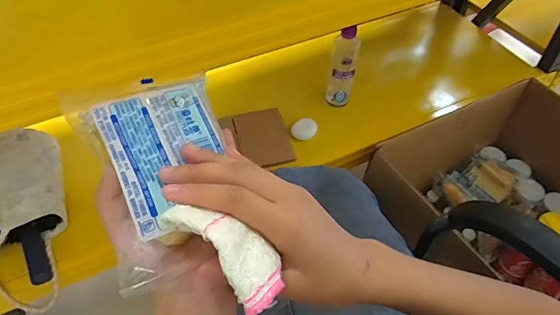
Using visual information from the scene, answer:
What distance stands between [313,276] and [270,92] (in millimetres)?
914

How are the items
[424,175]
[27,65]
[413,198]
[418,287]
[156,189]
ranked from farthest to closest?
[424,175] > [413,198] > [27,65] > [418,287] > [156,189]

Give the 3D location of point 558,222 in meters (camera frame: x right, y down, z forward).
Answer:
(0.577, 0.134, 0.878)

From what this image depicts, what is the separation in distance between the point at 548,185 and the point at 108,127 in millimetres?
1060

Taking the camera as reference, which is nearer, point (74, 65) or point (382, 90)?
point (74, 65)

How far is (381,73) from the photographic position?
3.682ft

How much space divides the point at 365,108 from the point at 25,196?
802 mm

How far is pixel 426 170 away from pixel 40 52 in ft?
2.85

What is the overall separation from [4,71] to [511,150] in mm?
1103

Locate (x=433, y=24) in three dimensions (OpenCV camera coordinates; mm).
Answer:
(445, -388, 1236)

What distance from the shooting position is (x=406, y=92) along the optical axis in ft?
3.67

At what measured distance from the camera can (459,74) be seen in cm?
114.6

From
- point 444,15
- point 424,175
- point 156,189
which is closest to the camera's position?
point 156,189

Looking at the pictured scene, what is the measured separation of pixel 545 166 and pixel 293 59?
65.4 cm

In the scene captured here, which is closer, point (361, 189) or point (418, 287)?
point (418, 287)

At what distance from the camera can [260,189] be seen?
0.914 feet

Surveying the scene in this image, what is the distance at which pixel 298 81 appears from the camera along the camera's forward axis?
1.12 meters

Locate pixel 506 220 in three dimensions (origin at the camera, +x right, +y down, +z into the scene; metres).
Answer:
(0.288, 0.080, 0.539)

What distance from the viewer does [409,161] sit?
107.0cm

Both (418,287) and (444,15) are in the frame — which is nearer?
(418,287)

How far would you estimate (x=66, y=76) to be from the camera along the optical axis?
701mm

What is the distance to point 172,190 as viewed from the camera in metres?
0.26

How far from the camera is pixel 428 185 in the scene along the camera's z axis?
1.09m
